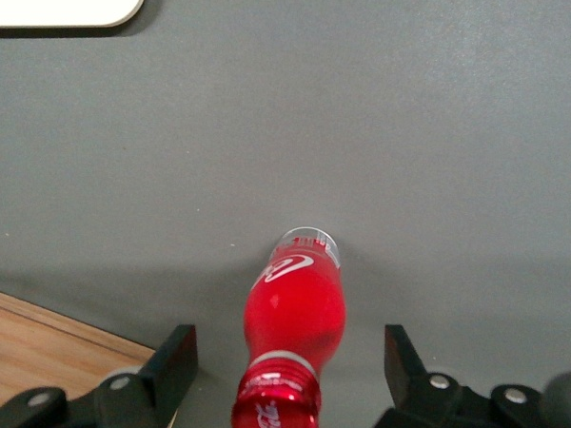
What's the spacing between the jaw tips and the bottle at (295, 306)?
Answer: 1.8 cm
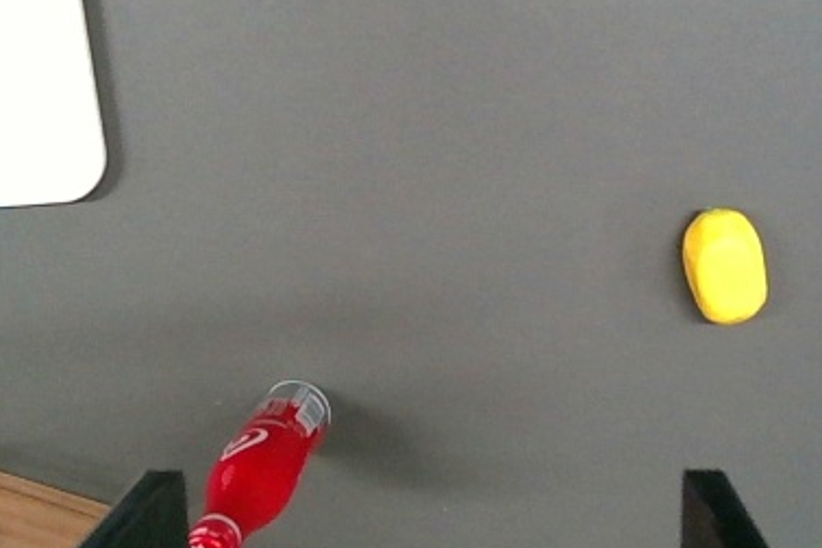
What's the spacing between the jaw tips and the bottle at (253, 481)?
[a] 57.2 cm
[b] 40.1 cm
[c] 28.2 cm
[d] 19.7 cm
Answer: [b]
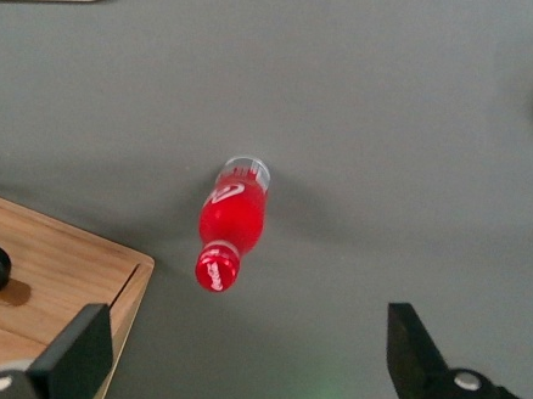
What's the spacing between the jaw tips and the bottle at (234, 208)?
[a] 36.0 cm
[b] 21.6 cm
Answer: [b]
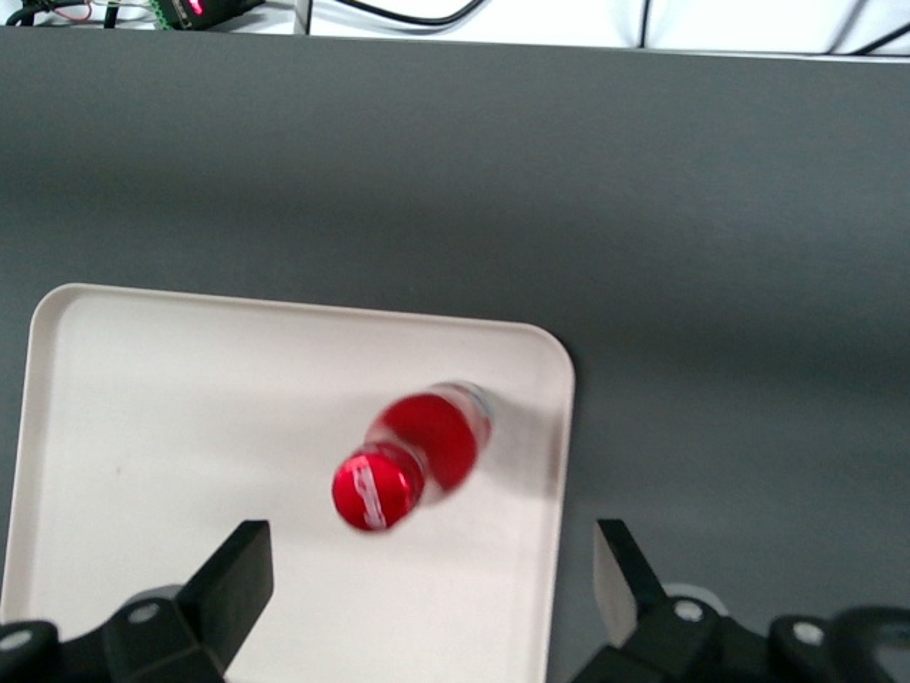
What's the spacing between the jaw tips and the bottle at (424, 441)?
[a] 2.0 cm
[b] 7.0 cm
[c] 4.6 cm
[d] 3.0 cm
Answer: [b]
